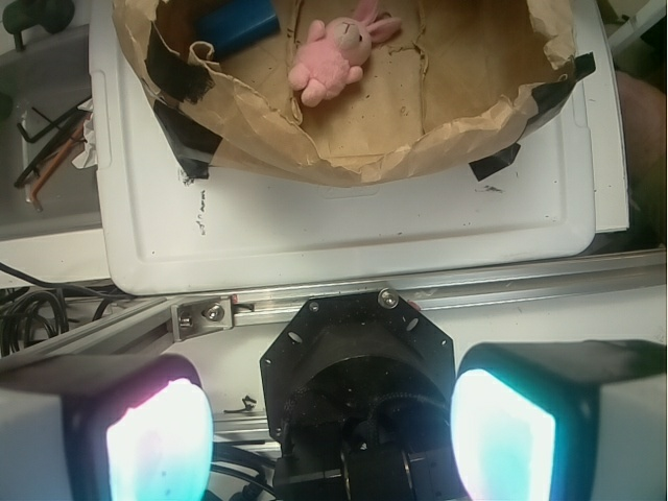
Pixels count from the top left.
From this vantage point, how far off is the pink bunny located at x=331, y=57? about 0.248 m
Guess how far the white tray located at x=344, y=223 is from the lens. about 0.281 m
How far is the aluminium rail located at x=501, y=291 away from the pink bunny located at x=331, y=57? about 0.226 m
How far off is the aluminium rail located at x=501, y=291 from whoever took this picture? about 0.277 m
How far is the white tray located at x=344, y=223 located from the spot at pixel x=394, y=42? about 0.157 m
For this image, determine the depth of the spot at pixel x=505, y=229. about 0.276 m
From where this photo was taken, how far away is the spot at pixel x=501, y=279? about 0.276 m
